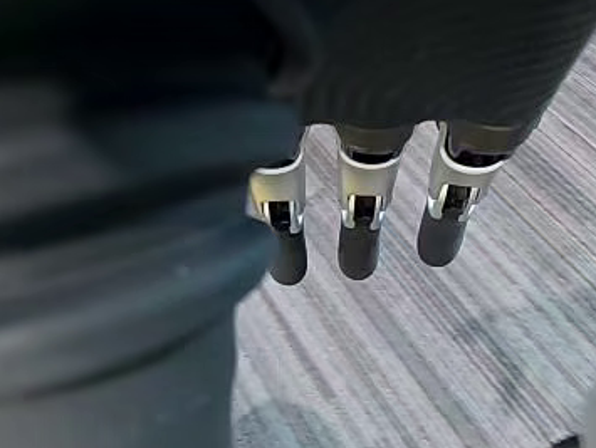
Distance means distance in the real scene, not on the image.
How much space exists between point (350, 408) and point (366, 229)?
50.2 centimetres

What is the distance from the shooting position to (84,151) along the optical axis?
4.7 centimetres

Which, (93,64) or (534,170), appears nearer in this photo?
(93,64)

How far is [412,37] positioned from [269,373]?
0.653m

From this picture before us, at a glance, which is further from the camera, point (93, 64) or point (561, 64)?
point (561, 64)

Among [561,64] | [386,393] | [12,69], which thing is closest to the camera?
[12,69]

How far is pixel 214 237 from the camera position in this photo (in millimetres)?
57

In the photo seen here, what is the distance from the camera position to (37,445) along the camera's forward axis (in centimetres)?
5.0

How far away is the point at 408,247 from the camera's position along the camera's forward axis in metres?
0.651

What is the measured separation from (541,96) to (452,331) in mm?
549

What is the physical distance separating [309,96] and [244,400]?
665 mm

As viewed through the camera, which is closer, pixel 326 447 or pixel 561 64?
pixel 561 64

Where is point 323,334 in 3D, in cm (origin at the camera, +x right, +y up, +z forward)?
(3.3, -14.7, 65.7)

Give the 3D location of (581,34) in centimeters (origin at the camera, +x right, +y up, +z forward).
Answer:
(3.7, 2.4, 6.8)

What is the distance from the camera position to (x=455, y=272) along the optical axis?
61.1 cm

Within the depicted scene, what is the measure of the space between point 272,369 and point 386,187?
0.575 meters

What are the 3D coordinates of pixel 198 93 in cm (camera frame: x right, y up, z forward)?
(-0.9, 1.2, 5.2)

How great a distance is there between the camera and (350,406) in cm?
60.5

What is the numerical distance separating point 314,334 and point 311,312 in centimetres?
3.1

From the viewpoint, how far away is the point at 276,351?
68.1 cm

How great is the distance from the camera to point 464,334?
1.894 feet

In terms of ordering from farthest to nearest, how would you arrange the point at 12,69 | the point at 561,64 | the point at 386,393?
1. the point at 386,393
2. the point at 561,64
3. the point at 12,69

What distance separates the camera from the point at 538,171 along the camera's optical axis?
0.615 meters
